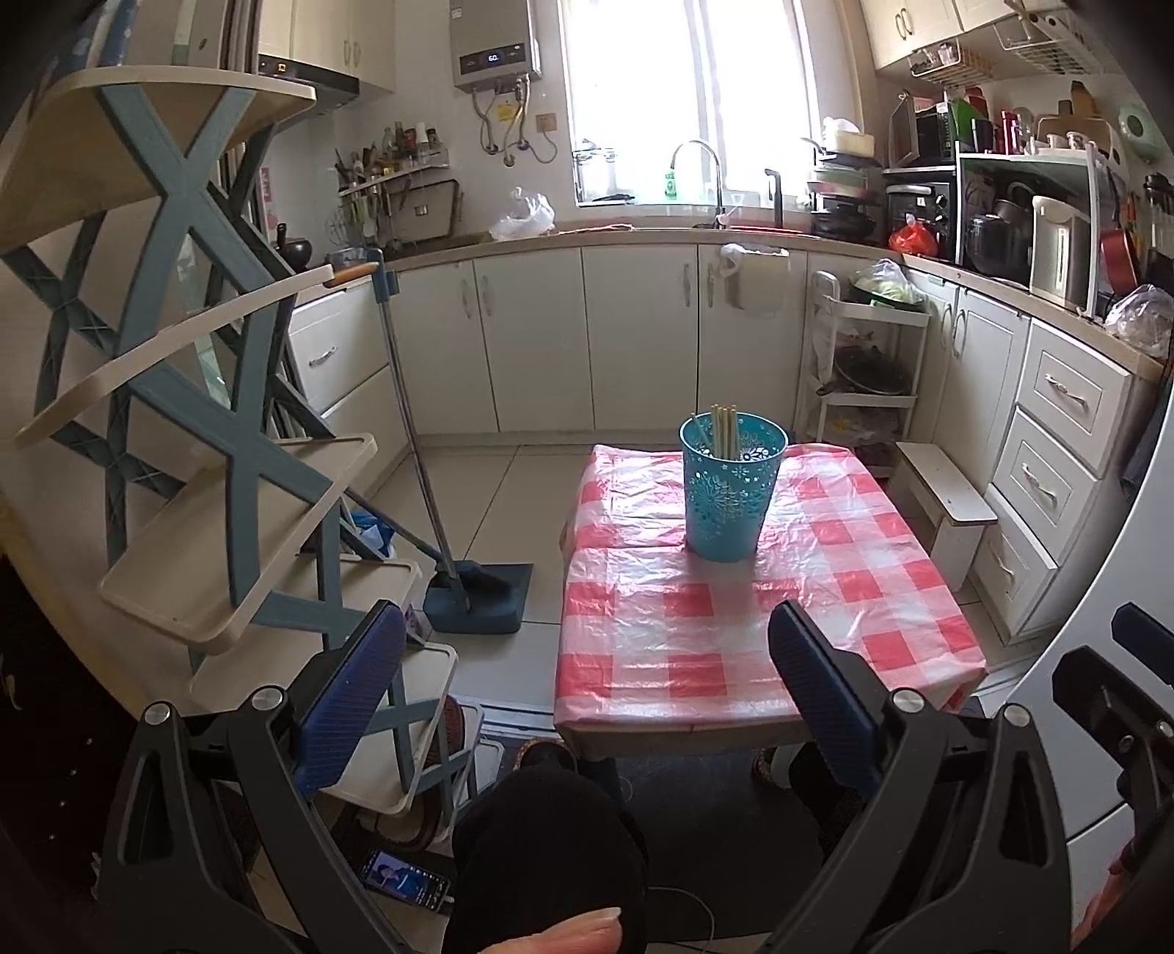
**distance from camera to the chopsticks?
[1] 0.329 m
[2] 0.192 m
[3] 0.565 m**
[3]

**I'm wondering how far the chopsticks located at (723,430) is from the bench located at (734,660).
[1] 0.067 m
[2] 0.288 m
[3] 0.139 m**
[2]

**how long the teal cup is?
[1] 0.817 m
[2] 0.199 m
[3] 1.657 m
[4] 0.403 m**
[2]

**What depth does the camera see the bench at?
[1] 0.428 m
[2] 1.480 m
[3] 0.796 m**
[1]

